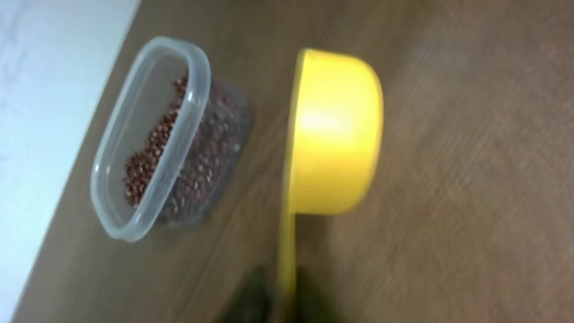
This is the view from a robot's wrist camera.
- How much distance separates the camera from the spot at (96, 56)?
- 0.51 meters.
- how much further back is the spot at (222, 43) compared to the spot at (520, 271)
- 0.19 meters.
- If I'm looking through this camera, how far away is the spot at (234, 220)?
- 0.27 meters.
